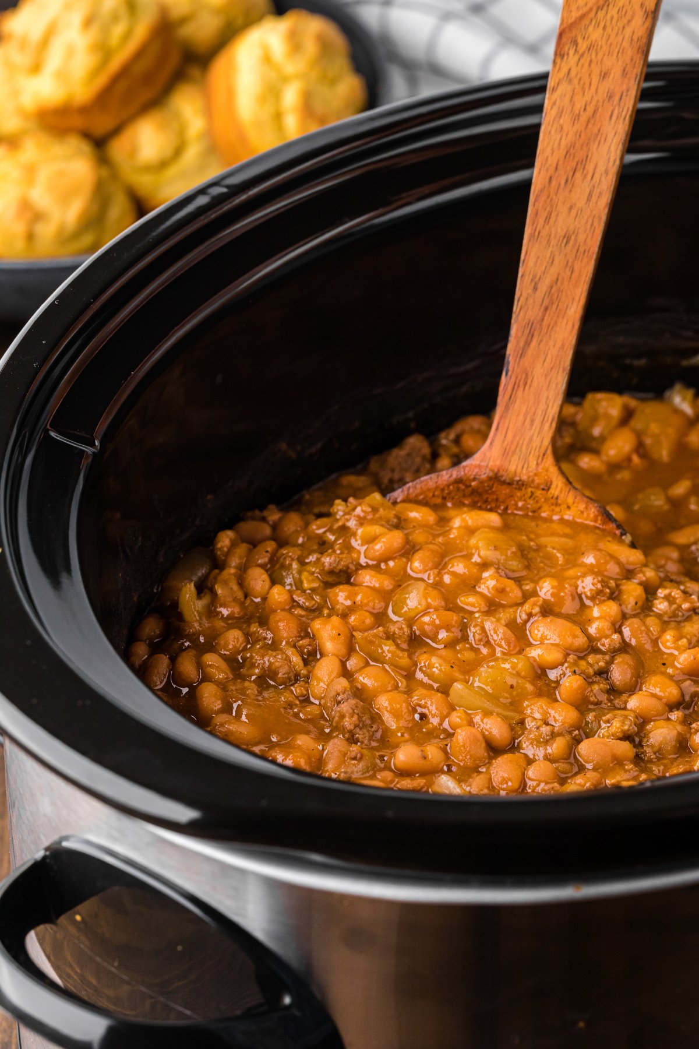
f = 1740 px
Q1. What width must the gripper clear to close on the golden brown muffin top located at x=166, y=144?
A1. ~6.1 cm

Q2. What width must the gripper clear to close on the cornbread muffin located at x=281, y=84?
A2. ~6.7 cm

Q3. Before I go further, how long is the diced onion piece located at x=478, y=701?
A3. ~2.2 cm

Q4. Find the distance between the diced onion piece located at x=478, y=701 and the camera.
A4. ~50.8 cm

